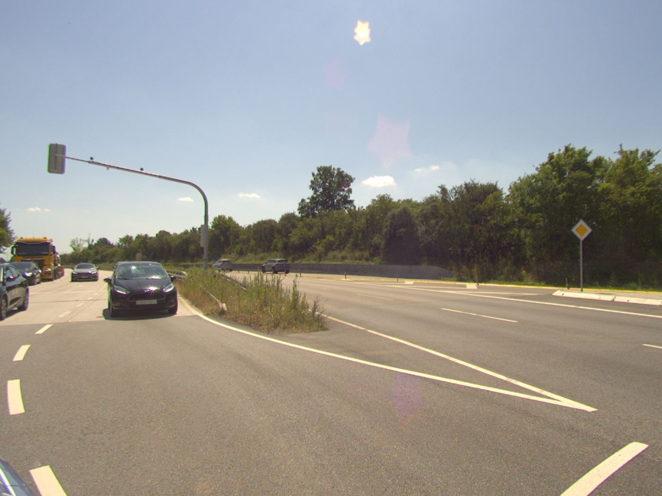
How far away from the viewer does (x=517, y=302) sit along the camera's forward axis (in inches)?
553

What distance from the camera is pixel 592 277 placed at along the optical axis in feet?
93.6

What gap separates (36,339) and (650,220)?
3342 centimetres

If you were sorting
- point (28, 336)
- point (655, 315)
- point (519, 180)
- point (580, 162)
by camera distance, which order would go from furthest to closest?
1. point (519, 180)
2. point (580, 162)
3. point (655, 315)
4. point (28, 336)

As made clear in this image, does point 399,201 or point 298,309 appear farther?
point 399,201

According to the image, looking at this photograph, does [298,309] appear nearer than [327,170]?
Yes

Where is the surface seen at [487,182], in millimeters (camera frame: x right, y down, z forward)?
(13699, -5574, 38001)

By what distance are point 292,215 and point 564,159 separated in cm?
3726

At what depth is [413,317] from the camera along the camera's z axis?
37.6 feet

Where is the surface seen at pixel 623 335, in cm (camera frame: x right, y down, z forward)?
(547, 159, 804)

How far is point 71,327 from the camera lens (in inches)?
397

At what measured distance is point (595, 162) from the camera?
32024 mm

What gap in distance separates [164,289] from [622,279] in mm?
27708

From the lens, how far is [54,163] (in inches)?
792

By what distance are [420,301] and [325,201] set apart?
47657 millimetres

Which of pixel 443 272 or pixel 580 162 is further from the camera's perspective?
pixel 443 272

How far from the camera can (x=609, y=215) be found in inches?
1225

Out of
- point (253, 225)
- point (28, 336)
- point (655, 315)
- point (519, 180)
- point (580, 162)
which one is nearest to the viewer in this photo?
point (28, 336)

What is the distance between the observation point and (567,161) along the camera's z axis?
32.8 m

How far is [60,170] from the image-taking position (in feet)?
66.6

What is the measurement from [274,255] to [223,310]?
2008 inches

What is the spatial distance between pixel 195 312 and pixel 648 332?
11.3 m

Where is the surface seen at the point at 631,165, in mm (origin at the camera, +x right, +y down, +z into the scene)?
(20195, -5400, 28913)
